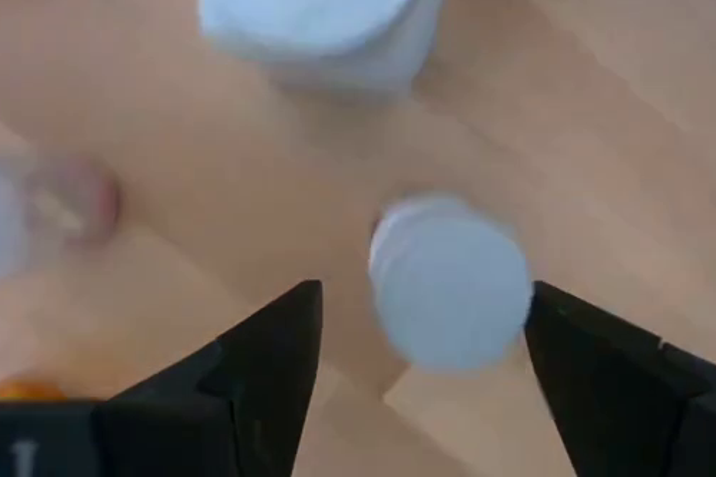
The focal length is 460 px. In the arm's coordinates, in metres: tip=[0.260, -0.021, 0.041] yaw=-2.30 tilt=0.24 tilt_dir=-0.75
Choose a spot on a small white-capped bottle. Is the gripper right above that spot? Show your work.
Small white-capped bottle: at (448, 284)
Spot straight below the gripper: (429, 297)
Gap right in the picture: about 0.001 m
Gap up in the picture: about 0.009 m
Picture right, in the arm's axes = (cos(yaw), sin(yaw)) = (cos(-2.30), sin(-2.30)) = (-0.666, -0.746)
Picture up, in the arm's axes = (-sin(yaw), cos(yaw)) = (0.746, -0.666)
Move = gap right * picture right + gap up * picture up = 0.001 * (-0.666, -0.746) + 0.009 * (0.746, -0.666) = (0.006, -0.007) m
Goal = tip + move = (0.260, -0.021) + (0.006, -0.007) = (0.266, -0.028) m
Distance to move = sqrt(0.006^2 + (-0.007)^2) = 0.009 m
Lined up (within 0.02 m)? 0.009 < 0.02, so yes
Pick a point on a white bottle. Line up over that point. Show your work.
White bottle: at (317, 19)
Spot straight below the gripper: (429, 297)
Gap right in the picture: about -0.021 m
Gap up in the picture: about 0.054 m
Picture right, in the arm's axes = (cos(yaw), sin(yaw)) = (cos(-2.30), sin(-2.30)) = (-0.666, -0.746)
Picture up, in the arm's axes = (-sin(yaw), cos(yaw)) = (0.746, -0.666)
Move = gap right * picture right + gap up * picture up = -0.021 * (-0.666, -0.746) + 0.054 * (0.746, -0.666) = (0.054, -0.020) m
Goal = tip + move = (0.260, -0.021) + (0.054, -0.020) = (0.314, -0.041) m
Distance to move = sqrt(0.054^2 + (-0.020)^2) = 0.058 m
Lined up before the move (within 0.02 m)? 0.058 >= 0.02, so no
